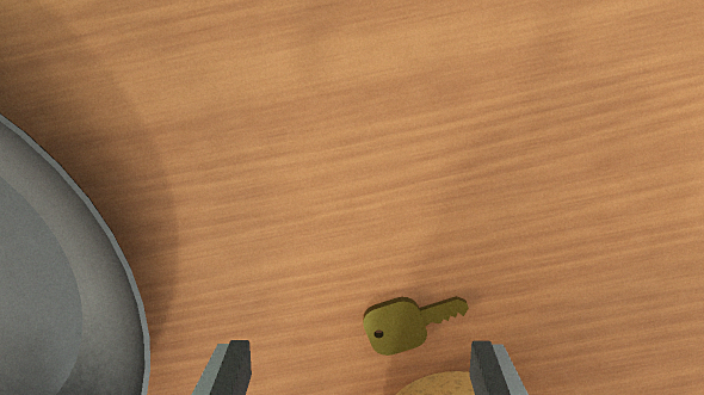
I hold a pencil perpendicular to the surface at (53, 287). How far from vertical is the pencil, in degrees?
0 deg

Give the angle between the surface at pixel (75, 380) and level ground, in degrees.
24 deg

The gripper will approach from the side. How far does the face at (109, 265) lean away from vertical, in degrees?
57 deg

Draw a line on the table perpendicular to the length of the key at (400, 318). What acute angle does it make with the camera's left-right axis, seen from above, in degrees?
69 deg

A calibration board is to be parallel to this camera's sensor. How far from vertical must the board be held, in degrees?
67 deg

